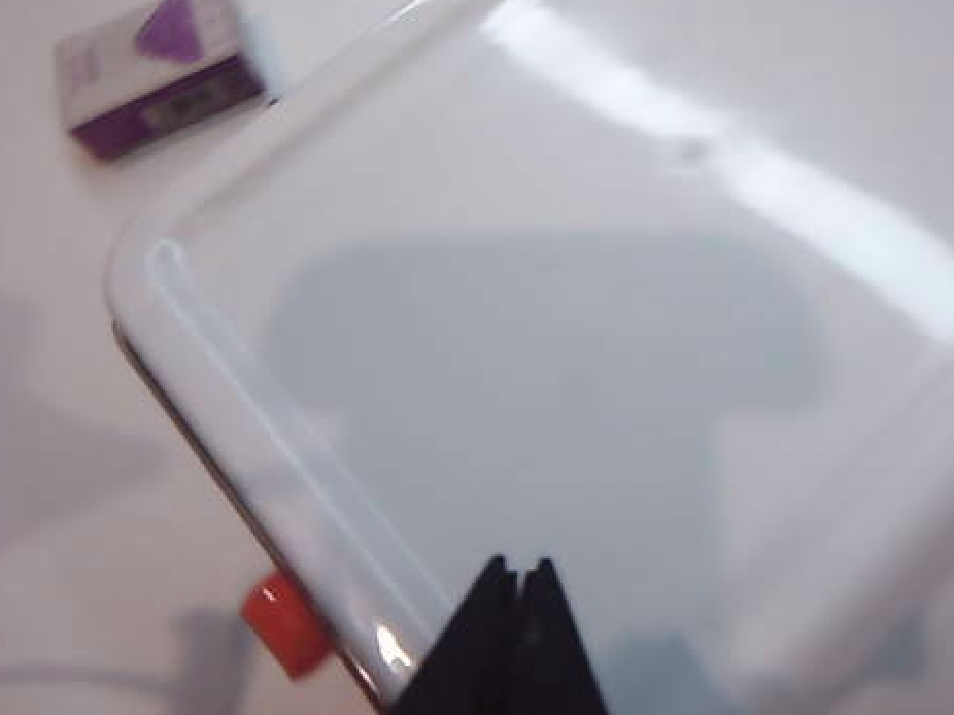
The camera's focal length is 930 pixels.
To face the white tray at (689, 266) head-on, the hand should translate 0.7 in right and 0.4 in up.
